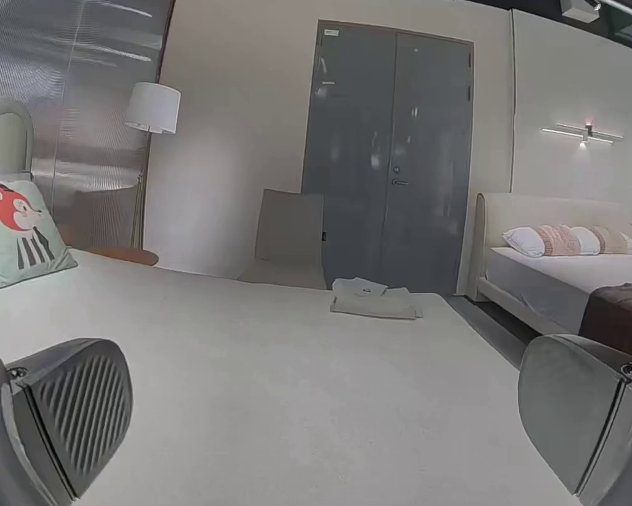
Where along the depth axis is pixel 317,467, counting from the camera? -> 0.50m
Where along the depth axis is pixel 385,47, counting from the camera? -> 2.64m
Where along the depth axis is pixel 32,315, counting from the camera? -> 0.76m
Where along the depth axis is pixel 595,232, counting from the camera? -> 2.47m
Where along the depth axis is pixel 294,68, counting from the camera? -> 2.67m
